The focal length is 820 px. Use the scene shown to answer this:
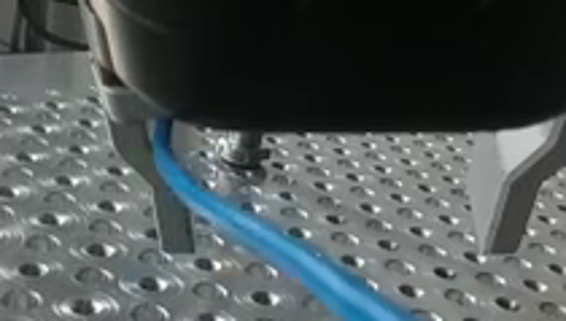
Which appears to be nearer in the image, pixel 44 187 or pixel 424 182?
pixel 44 187

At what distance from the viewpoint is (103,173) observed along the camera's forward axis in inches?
10.20

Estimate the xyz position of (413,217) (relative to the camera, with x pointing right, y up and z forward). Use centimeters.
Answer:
(4.5, -2.0, 28.2)

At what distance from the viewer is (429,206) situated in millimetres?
290

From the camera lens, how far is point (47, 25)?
2.072 m

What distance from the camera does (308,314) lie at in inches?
7.92

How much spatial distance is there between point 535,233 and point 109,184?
0.148 metres

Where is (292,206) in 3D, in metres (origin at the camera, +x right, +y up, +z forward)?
(0.003, -0.015, 0.265)

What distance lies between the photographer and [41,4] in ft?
6.711

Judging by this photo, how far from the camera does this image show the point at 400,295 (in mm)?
221

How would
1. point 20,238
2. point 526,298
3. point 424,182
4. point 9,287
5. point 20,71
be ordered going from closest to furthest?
point 9,287 < point 20,238 < point 526,298 < point 424,182 < point 20,71

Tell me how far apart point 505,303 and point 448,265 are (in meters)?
0.021

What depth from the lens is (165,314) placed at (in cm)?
18.9

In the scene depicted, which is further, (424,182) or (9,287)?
(424,182)

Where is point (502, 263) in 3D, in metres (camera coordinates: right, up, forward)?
(0.069, -0.032, 0.256)

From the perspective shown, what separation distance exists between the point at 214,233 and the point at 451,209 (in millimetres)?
100

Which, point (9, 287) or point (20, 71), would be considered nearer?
point (9, 287)

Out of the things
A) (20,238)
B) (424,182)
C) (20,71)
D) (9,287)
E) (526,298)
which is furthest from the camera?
(20,71)

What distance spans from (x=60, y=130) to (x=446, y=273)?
14.1 cm

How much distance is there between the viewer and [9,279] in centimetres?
18.9

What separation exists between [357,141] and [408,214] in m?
0.071

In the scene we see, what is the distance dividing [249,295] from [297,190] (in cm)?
8.0

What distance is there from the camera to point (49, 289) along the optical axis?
0.188m
